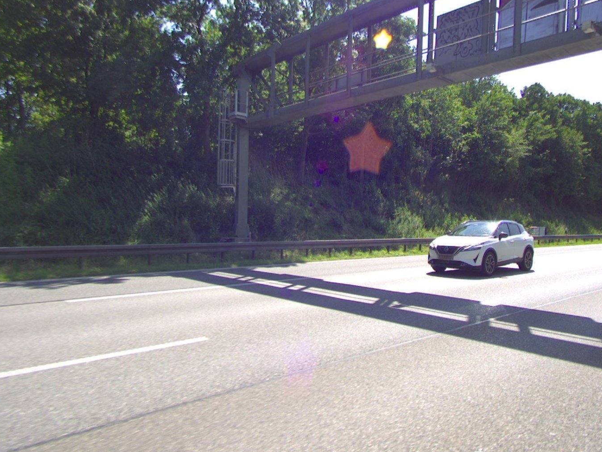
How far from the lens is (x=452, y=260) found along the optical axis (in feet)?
43.3

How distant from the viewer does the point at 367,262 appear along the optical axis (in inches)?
659

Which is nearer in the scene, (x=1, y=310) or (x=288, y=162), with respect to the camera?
(x=1, y=310)

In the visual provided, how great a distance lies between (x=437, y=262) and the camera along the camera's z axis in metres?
13.7

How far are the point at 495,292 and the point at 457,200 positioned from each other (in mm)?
31866

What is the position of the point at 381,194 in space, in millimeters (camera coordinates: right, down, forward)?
(5748, -2187, 31441)

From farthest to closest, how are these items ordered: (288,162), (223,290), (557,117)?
(557,117) → (288,162) → (223,290)

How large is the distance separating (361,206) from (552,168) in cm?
3246

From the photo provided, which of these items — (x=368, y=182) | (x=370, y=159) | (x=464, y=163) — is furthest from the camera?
(x=464, y=163)

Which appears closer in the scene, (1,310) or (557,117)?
(1,310)

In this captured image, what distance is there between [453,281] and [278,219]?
36.9ft

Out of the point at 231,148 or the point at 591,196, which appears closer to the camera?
the point at 231,148

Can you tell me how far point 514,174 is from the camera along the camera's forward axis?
47689mm

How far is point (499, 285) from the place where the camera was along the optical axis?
10749 mm

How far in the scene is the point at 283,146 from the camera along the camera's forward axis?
34.1m

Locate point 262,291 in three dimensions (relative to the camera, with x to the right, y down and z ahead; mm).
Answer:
(-812, 1339, 9345)

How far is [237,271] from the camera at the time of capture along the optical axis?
13395 millimetres

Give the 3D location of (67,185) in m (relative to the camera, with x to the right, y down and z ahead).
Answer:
(-9.32, -1.54, 17.63)

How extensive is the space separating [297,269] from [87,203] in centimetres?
943

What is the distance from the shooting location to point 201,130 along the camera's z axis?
24.9 metres

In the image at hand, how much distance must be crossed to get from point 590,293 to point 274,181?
19.1 metres

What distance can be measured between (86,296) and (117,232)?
831 centimetres

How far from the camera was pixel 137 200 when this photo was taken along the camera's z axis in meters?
18.4
